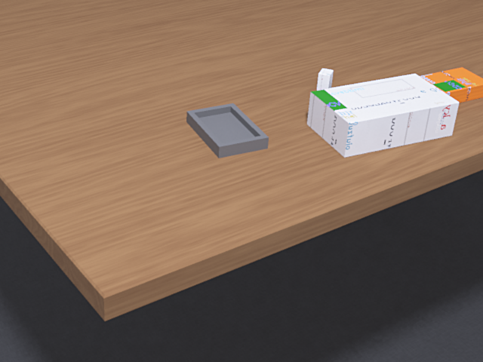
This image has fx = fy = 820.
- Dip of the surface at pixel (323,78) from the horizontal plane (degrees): 89°
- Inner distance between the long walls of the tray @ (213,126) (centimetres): 4.9 cm
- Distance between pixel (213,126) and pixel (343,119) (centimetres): 15.4 cm
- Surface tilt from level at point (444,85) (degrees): 0°
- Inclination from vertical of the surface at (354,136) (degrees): 0°
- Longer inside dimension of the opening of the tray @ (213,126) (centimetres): 7.9 cm
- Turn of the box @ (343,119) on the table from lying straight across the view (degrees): 26°
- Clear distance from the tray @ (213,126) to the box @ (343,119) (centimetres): 7.1 cm
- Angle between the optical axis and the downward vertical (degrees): 58°
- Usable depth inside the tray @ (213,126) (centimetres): 0.8 cm
